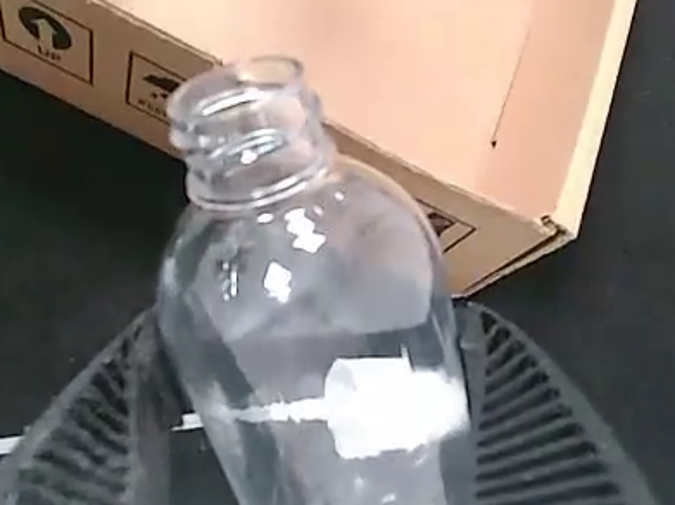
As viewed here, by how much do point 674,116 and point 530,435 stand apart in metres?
0.194

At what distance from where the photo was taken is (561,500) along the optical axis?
0.300 feet

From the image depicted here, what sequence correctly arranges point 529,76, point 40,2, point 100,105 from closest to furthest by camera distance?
point 40,2 < point 100,105 < point 529,76

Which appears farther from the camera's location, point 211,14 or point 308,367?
point 211,14

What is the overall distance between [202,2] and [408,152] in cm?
7.1

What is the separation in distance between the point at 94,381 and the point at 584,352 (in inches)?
5.94

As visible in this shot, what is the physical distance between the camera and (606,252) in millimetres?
235

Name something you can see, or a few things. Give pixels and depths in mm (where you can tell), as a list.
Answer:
- box [541, 138]: 193 mm
- uncapped clear bottle [299, 328]

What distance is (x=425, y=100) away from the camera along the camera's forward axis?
0.229 m

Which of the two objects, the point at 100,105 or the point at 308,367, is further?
the point at 100,105

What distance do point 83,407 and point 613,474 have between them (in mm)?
68

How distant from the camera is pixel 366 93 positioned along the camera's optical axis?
0.224 meters

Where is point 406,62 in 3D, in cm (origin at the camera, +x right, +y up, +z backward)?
(2.0, 5.6, -23.2)

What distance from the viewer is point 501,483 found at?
3.75 inches

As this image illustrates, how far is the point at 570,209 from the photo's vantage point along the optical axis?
6.56 inches

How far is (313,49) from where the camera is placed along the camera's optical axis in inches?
8.79

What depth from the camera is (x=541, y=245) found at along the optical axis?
6.80 inches

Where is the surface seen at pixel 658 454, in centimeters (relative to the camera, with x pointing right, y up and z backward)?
(8.8, -5.5, -21.8)
